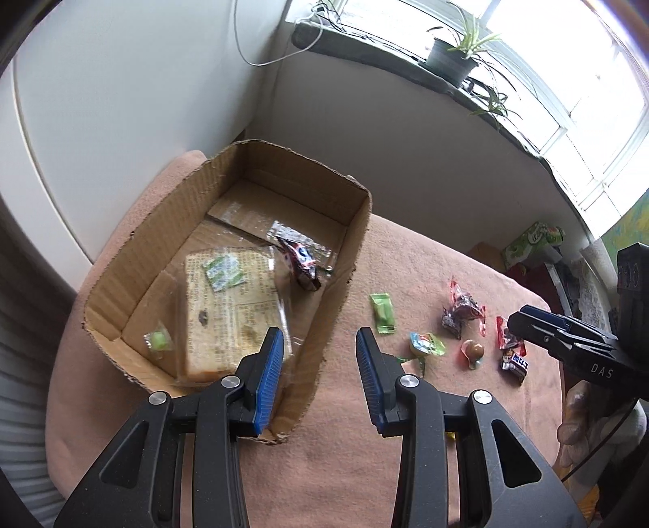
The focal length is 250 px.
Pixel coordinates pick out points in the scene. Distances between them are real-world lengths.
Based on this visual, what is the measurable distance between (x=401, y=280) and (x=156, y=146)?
0.362 metres

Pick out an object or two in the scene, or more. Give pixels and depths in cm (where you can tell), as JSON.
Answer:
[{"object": "small green candy", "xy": [159, 340], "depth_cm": 16.8}, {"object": "clear-wrapped tan cracker pack", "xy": [227, 313]}]

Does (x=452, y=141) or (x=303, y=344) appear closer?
(x=303, y=344)

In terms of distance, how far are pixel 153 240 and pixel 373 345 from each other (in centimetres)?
19.2

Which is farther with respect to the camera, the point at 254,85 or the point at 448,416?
the point at 254,85

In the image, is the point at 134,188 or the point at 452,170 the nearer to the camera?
the point at 134,188

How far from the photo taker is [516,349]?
0.295 meters

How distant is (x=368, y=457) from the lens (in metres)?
0.177

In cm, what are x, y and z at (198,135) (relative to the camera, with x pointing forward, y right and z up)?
(34.9, -21.0, 23.2)

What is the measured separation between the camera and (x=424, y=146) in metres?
0.616

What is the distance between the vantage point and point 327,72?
0.487 m

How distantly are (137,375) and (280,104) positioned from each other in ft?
2.311

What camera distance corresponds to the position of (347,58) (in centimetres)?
44.5

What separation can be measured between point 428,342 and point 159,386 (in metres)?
0.248

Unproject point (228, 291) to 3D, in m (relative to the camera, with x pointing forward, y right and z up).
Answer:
(0.183, -0.070, -0.016)

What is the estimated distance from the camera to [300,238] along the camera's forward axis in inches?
10.78

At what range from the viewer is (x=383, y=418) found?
6.6 centimetres

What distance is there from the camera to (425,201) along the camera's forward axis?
2.578ft
